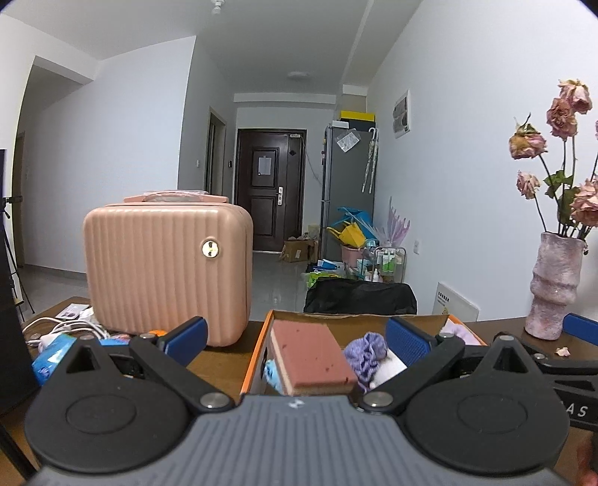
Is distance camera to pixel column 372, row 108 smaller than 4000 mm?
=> Yes.
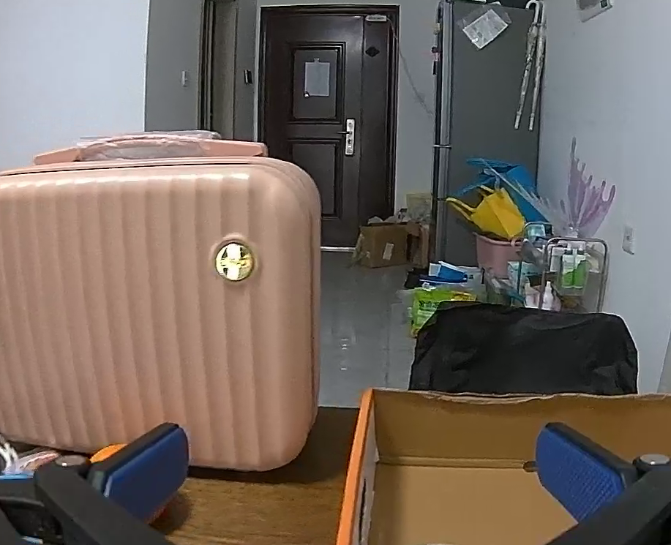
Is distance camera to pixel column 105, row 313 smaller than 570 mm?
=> Yes.
